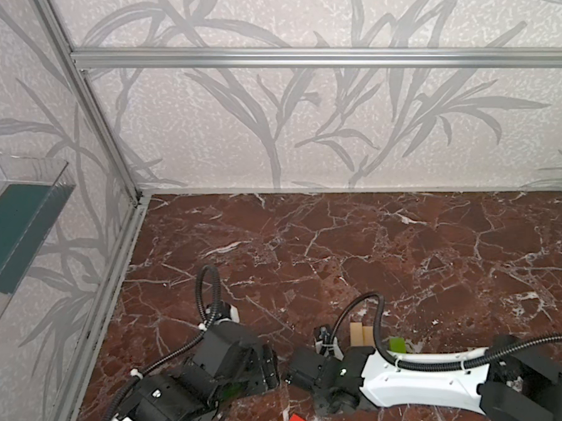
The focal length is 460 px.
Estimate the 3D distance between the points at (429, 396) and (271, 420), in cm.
40.3
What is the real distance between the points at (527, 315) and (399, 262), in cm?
30.2
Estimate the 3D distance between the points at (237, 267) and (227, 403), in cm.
50.5
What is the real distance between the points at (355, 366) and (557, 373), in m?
0.251
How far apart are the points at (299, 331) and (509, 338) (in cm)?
54.8
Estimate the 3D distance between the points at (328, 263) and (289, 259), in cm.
9.4
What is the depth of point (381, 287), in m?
1.061
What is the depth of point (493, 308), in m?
1.023
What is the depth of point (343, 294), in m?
1.041
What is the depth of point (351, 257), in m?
1.105
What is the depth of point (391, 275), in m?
1.074
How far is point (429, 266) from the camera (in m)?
1.089
